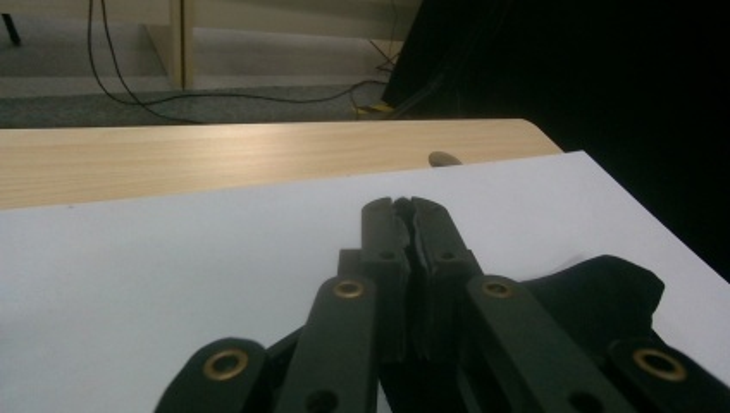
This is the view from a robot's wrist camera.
how far is it the spot at pixel (247, 372) to the wooden strip at (259, 155)
Tell me briefly.
Answer: Best guess: 0.314 m.
Give me the depth of the wooden strip at (259, 155). Tell me briefly.
Answer: About 0.350 m from the camera.
In this image, which is closer: the spot at pixel (40, 172) or the spot at pixel (443, 61)? Tell me briefly.
Answer: Closer: the spot at pixel (40, 172)
Taking depth into account, what's the distance between the spot at pixel (617, 126) and the spot at pixel (600, 234)? Answer in a sentence.
Answer: My estimate is 0.855 m.
Are the camera and the spot at pixel (367, 183) separated by more than 0.22 m?
Answer: yes
Please report the distance between the lens and the spot at pixel (617, 126). Tell me briefly.
Answer: 1.077 m or so.
